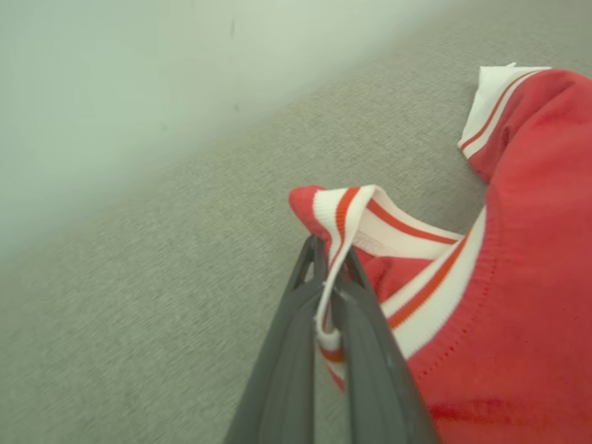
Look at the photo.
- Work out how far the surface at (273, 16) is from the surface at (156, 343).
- Best guess: 35.0 centimeters.
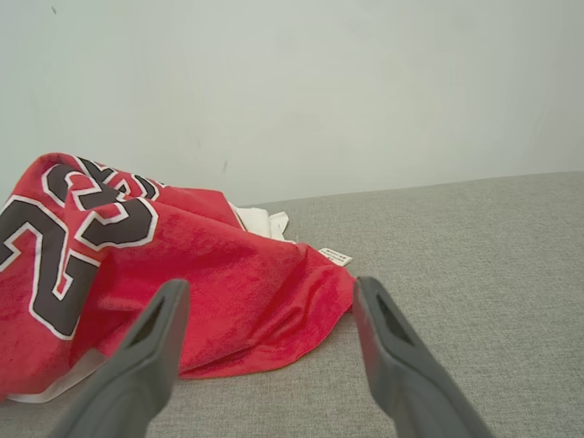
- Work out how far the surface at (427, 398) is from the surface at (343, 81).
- Best guess: 57.1 centimeters.
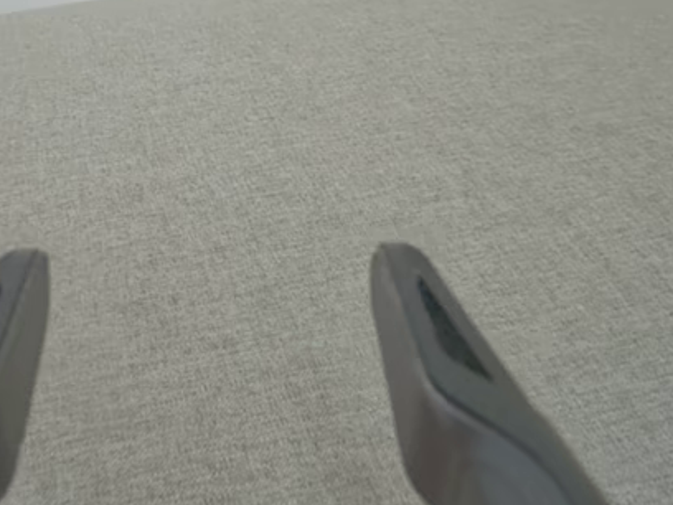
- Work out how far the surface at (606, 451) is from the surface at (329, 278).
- Best guess: 8.0 centimeters.
